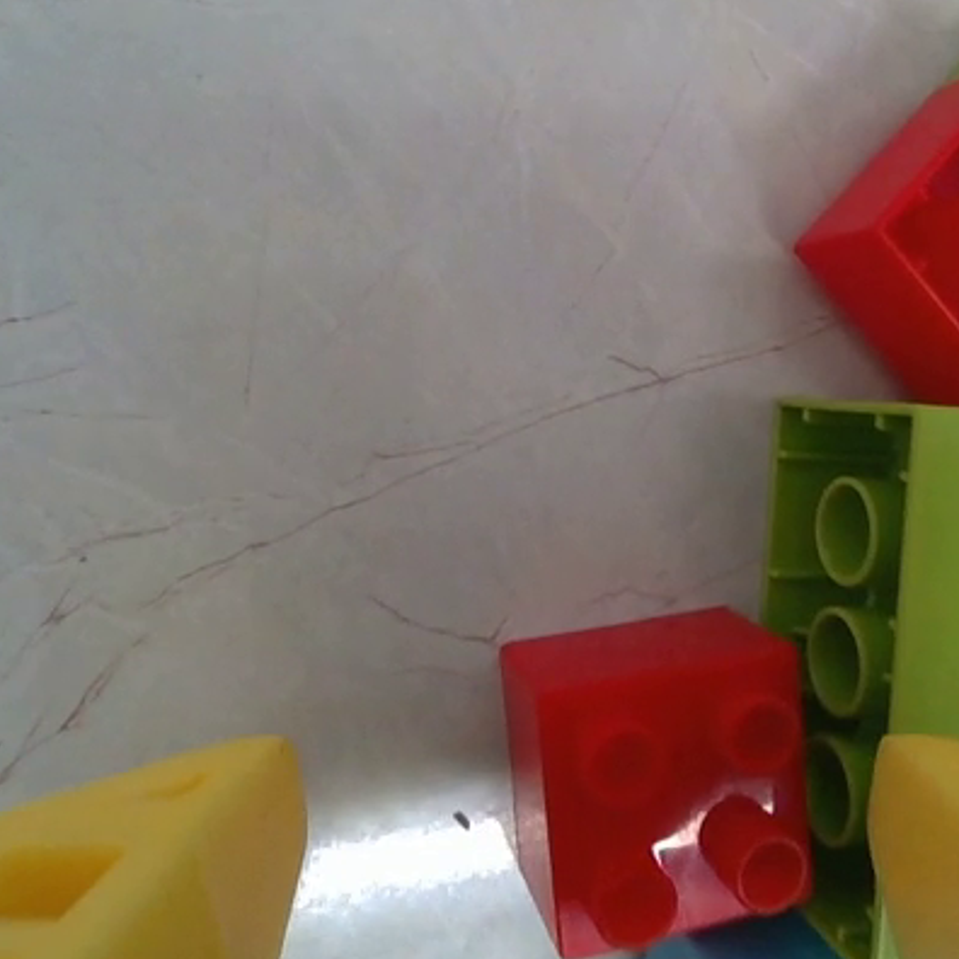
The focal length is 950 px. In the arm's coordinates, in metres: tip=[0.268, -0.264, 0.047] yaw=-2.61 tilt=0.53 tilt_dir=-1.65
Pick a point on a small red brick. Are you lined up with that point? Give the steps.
Small red brick: pixel (655, 776)
Spot straight below the gripper: (554, 749)
Error right in the picture ≈ 0.011 m
Error up in the picture ≈ -0.004 m
Picture right, in the arm's axes = (cos(yaw), sin(yaw)) = (cos(-2.61), sin(-2.61)) = (-0.862, -0.507)
Picture up, in the arm's axes = (-sin(yaw), cos(yaw)) = (0.507, -0.862)
Move = error right · picture right + error up · picture up = 0.011 · (-0.862, -0.507) + (-0.004) · (0.507, -0.862) = (-0.012, -0.002) m
Goal = tip + move = (0.268, -0.264) + (-0.012, -0.002) = (0.256, -0.266) m
Distance to move = √((-0.012)² + (-0.002)²) = 0.012 m
Lined up (within 0.02 m)? 0.012 < 0.02, so yes
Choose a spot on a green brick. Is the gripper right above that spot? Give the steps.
Green brick: pixel (921, 618)
Spot straight below the gripper: (554, 749)
Error right in the picture ≈ 0.036 m
Error up in the picture ≈ 0.014 m
Picture right, in the arm's axes = (cos(yaw), sin(yaw)) = (cos(-2.61), sin(-2.61)) = (-0.862, -0.507)
Picture up, in the arm's axes = (-sin(yaw), cos(yaw)) = (0.507, -0.862)
Move = error right · picture right + error up · picture up = 0.036 · (-0.862, -0.507) + 0.014 · (0.507, -0.862) = (-0.024, -0.030) m
Goal = tip + move = (0.268, -0.264) + (-0.024, -0.030) = (0.244, -0.294) m
Distance to move = √((-0.024)² + (-0.030)²) = 0.038 m
Lined up (within 0.02 m)? 0.038 ≥ 0.02, so no
